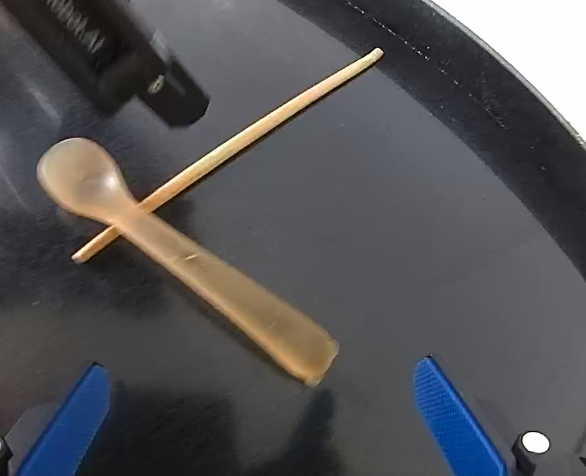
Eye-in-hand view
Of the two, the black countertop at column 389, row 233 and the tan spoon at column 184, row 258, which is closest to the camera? The tan spoon is the nearer one.
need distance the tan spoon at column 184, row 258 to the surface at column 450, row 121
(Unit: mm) Around 200 mm.
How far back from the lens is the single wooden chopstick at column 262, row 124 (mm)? Approximately 193 mm.
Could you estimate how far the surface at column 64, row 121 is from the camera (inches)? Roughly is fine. About 7 in.
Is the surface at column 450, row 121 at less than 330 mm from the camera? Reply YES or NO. YES.
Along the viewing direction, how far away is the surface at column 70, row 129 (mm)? It's about 165 mm away.
